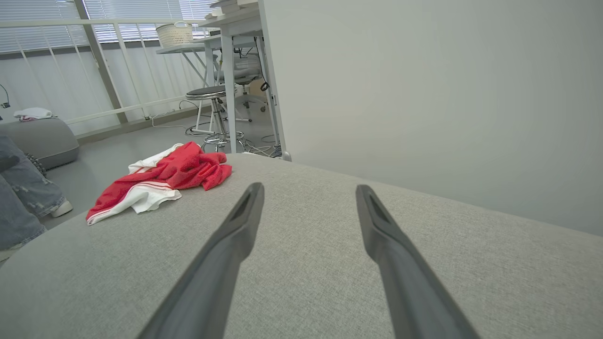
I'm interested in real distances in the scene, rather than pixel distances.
pixel x=419, y=50 → pixel x=461, y=221 length: 14.3 inches
farther object (pixel x=295, y=50 | pixel x=461, y=221): Pixel x=295, y=50
pixel x=419, y=50 distance from lens: 18.6 inches
